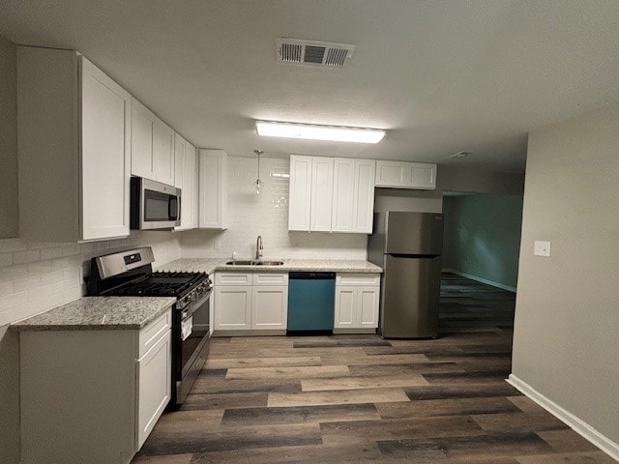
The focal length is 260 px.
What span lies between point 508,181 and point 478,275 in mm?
3753

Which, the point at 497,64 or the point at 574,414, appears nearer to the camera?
the point at 497,64

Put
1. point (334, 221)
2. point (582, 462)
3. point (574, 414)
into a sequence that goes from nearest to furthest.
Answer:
1. point (582, 462)
2. point (574, 414)
3. point (334, 221)

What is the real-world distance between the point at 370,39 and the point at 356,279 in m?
2.74

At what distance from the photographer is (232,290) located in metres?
3.32

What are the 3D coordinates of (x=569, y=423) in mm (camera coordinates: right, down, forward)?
(2033, 1503, 2057)

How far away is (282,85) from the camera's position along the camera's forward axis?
5.74 ft

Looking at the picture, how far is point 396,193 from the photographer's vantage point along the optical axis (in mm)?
4137

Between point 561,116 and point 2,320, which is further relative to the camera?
point 561,116

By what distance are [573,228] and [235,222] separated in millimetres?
3699

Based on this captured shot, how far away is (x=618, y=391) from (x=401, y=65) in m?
2.59

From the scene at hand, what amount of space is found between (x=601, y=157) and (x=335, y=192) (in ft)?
8.23

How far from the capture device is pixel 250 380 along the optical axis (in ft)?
8.17

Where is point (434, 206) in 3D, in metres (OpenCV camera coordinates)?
(2.01, -0.41, 4.21)

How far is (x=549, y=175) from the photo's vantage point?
7.55ft

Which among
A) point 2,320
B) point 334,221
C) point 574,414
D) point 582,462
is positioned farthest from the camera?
point 334,221

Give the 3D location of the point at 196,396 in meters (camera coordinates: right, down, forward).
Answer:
(-0.96, 1.41, 2.24)

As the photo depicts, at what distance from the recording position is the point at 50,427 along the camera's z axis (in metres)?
1.52

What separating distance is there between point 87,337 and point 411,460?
2.14m

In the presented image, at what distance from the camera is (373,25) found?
1.19 m

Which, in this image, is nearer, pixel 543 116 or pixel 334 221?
pixel 543 116

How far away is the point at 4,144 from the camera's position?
1.42 m

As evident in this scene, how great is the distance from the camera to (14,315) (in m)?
1.47
